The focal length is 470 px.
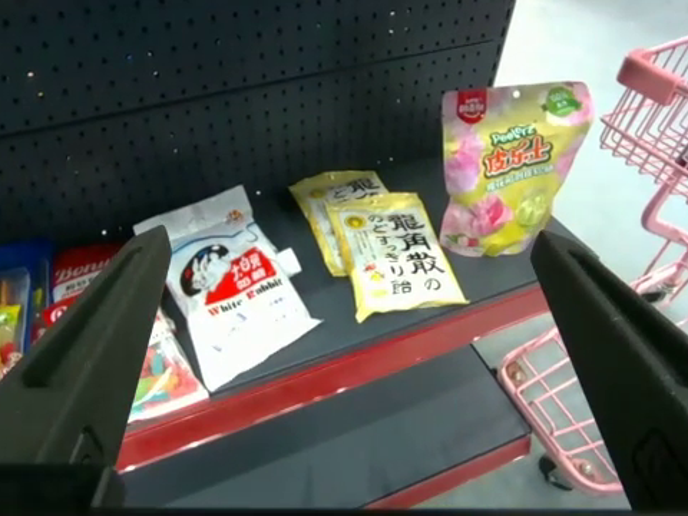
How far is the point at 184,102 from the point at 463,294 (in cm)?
39.6

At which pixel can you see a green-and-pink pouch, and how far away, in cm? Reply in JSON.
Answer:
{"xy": [512, 164], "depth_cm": 54.2}

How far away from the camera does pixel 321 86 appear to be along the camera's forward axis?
60.3 centimetres

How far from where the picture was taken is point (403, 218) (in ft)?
2.019

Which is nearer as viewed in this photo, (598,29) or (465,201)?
(465,201)

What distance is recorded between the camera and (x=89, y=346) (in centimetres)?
8.5

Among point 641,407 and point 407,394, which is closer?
point 641,407

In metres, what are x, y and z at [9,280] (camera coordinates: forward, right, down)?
(0.508, -0.379, 0.025)

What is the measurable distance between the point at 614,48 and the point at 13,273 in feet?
9.564

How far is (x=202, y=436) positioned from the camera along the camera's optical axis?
0.466 meters

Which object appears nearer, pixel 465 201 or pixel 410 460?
pixel 465 201

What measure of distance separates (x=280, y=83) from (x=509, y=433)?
2.322ft

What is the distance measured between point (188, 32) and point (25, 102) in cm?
18.4

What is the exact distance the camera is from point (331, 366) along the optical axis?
0.496m

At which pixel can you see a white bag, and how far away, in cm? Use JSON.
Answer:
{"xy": [227, 280], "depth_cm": 50.8}

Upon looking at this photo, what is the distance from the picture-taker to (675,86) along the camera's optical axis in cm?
50.1

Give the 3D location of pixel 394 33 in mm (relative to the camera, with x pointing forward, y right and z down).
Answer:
(599, 63, -282)

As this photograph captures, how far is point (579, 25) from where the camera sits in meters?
2.718

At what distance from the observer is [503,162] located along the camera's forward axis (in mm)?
540
